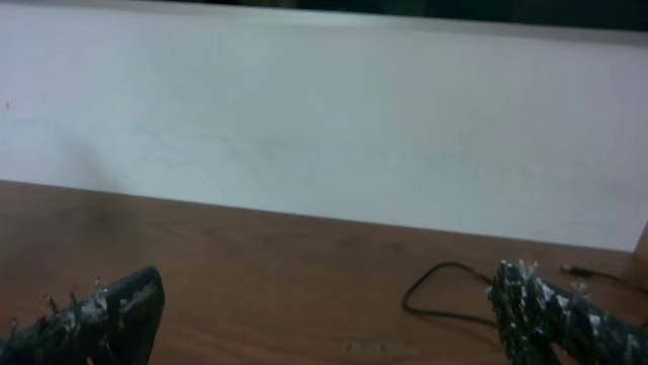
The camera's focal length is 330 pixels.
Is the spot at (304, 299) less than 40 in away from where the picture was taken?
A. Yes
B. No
A. Yes
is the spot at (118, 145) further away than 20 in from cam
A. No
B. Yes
B. Yes
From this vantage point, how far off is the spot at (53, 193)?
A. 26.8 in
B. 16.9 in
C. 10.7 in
A. 26.8 in
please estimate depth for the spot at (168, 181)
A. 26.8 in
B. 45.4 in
A. 26.8 in
